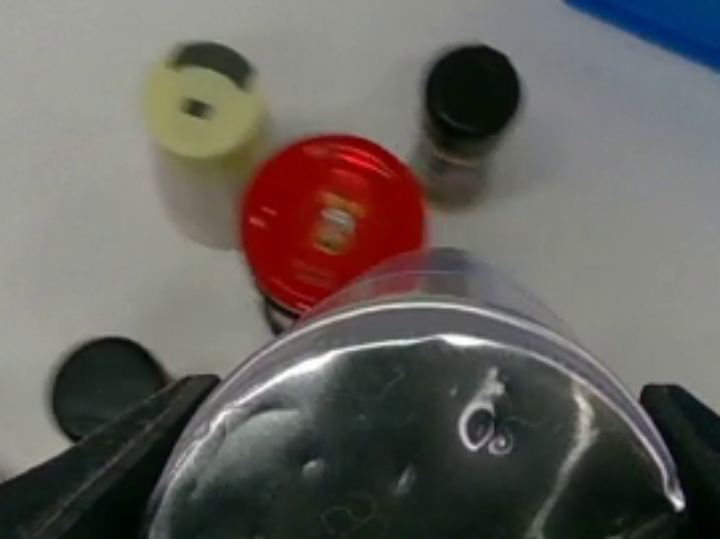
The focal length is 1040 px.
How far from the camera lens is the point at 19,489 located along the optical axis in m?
0.103

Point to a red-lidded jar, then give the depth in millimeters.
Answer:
[333,221], 359 millimeters

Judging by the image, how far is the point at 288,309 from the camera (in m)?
0.357

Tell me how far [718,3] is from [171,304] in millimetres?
287

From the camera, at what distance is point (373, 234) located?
0.358 m

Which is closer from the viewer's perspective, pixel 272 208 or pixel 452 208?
pixel 272 208

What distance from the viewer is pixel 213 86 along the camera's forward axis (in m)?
0.398

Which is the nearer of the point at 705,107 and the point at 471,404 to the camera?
the point at 471,404

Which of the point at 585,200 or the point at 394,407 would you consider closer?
the point at 394,407

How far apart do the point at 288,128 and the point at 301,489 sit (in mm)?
418

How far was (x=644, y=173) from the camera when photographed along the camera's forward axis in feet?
1.662

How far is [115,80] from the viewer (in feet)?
1.670

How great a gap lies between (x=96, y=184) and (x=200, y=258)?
0.196 ft

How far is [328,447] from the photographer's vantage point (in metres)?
0.098

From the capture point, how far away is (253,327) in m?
0.483

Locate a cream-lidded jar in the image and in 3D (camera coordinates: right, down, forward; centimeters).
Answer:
(203, 136), at (-5.7, -4.9, 39.5)

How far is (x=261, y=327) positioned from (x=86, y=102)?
0.137 meters

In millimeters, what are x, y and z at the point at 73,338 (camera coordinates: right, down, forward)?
(-127, 31, 480)

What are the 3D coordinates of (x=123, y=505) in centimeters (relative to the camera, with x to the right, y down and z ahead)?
(-2.3, 2.4, 10.6)
